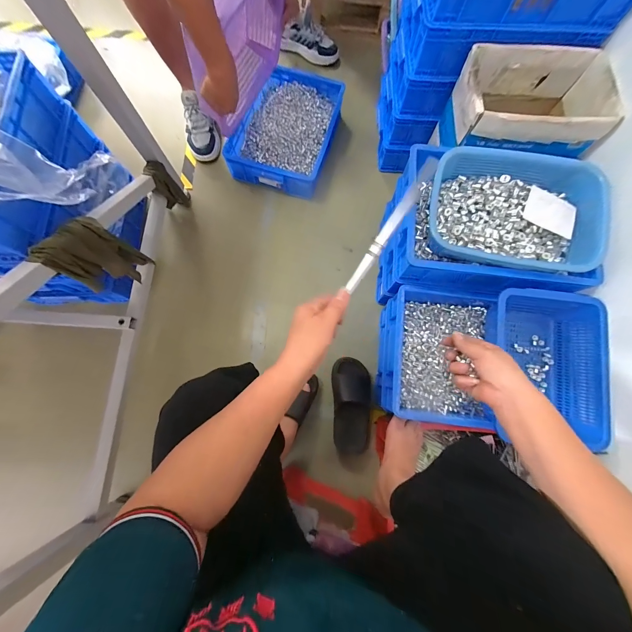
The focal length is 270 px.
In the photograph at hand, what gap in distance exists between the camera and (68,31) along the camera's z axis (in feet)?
1.61

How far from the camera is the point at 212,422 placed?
1.001 ft

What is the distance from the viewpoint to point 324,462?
0.76 m

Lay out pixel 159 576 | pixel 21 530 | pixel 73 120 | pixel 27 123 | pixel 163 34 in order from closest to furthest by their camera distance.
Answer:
1. pixel 159 576
2. pixel 27 123
3. pixel 73 120
4. pixel 163 34
5. pixel 21 530

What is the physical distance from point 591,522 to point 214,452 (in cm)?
38.4

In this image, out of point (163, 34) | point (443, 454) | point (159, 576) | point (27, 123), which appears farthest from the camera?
point (163, 34)

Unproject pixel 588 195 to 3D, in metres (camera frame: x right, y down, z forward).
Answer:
(0.570, -0.253, 0.571)

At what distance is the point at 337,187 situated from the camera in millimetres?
973

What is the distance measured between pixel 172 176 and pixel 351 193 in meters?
0.59

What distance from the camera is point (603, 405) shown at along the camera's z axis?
1.828ft

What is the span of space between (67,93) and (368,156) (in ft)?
3.39

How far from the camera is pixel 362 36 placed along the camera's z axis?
3.486ft

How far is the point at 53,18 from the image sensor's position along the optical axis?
468 mm

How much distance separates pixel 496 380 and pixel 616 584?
0.650 ft

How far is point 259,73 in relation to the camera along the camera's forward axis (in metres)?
0.89

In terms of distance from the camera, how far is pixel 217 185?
973 mm

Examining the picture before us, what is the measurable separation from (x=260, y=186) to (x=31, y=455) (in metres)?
1.28

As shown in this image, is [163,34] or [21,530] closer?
[163,34]

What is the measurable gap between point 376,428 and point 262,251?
26.87 inches

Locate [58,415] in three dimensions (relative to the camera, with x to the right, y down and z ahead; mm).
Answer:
(-979, 378, 1035)

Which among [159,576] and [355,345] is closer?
[159,576]

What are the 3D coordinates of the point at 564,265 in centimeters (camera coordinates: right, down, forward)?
(52.2, -10.7, 57.3)

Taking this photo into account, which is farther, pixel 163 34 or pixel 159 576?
pixel 163 34
